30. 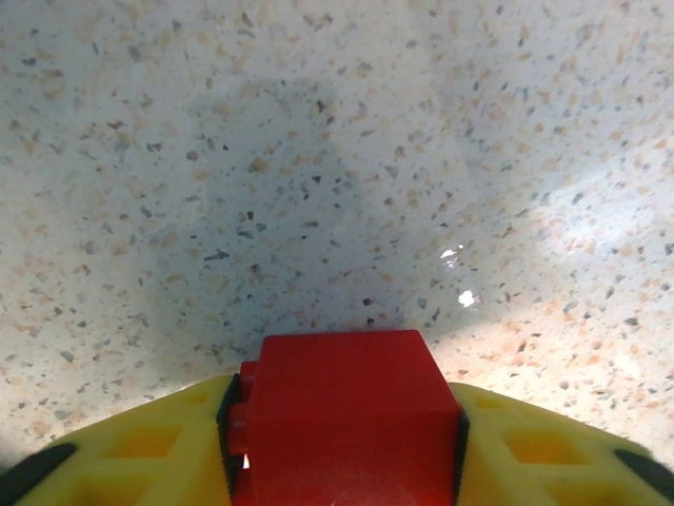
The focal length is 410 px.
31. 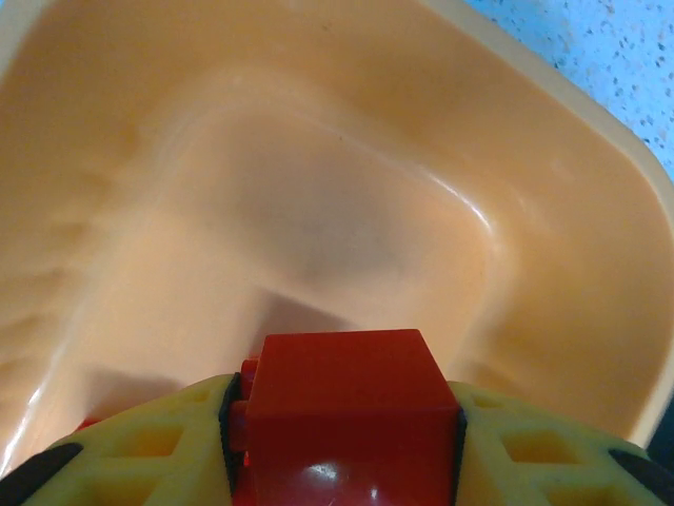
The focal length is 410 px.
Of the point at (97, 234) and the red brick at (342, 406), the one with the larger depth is the point at (97, 234).
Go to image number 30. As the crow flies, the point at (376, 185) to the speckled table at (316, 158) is 15 millimeters.
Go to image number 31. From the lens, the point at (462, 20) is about 82 millimeters away.
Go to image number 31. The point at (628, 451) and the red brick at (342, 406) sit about 45 millimeters from each other.
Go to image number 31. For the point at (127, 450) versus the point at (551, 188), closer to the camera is the point at (127, 450).
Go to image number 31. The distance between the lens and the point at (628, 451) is 60 millimeters.
